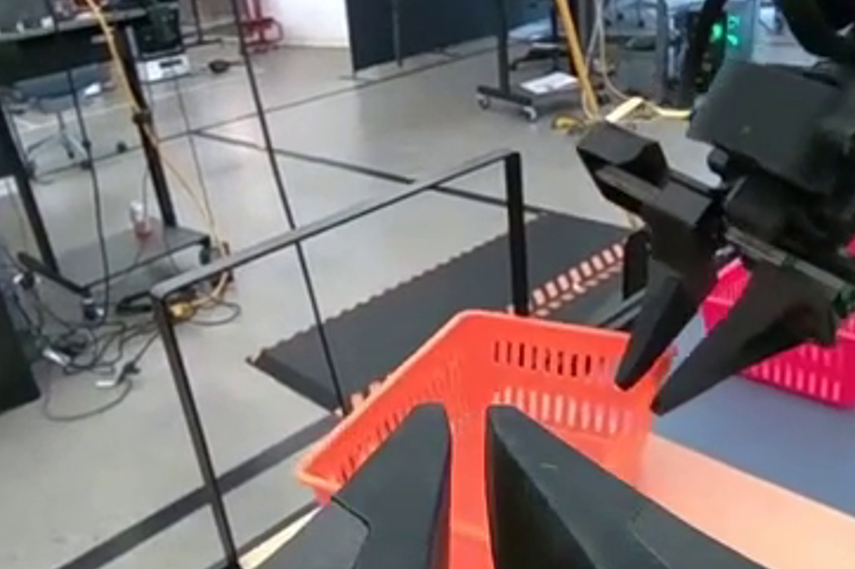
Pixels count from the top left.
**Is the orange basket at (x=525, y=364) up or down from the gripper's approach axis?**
It's down in the gripper's frame.

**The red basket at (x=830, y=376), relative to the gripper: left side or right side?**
Looks like right.

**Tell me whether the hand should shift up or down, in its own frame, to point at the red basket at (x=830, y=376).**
It's down in the gripper's frame.

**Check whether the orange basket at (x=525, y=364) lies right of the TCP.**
yes

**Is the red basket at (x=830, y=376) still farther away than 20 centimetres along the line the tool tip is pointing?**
yes

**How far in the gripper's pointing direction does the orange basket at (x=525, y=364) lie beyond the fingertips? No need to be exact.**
0.27 metres along the approach axis.

